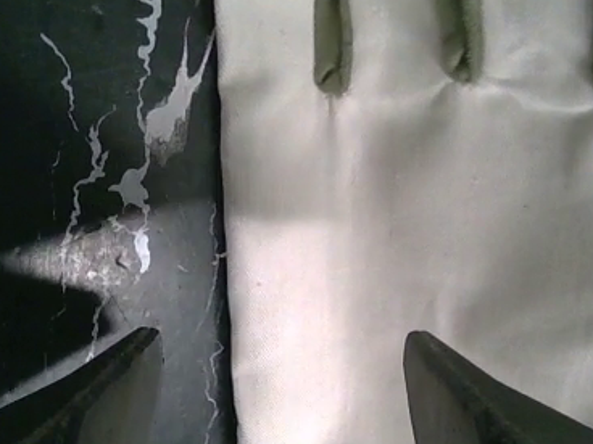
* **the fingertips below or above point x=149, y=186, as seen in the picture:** below
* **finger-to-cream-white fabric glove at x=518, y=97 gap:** 74 mm
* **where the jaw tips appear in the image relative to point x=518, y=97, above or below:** below
